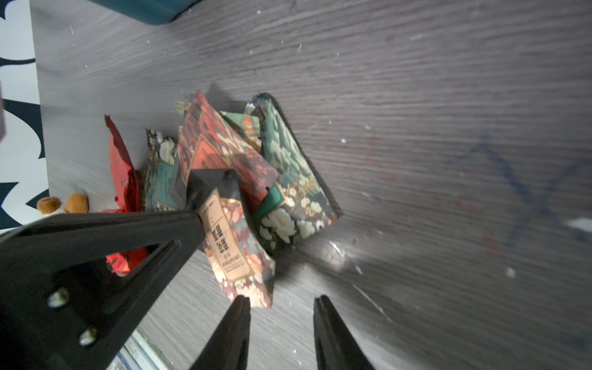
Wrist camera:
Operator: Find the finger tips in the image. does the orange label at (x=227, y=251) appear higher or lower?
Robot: higher
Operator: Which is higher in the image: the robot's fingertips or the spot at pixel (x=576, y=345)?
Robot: the robot's fingertips
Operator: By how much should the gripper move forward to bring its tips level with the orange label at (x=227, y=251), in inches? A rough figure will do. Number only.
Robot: 1
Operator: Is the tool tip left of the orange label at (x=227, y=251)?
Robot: no
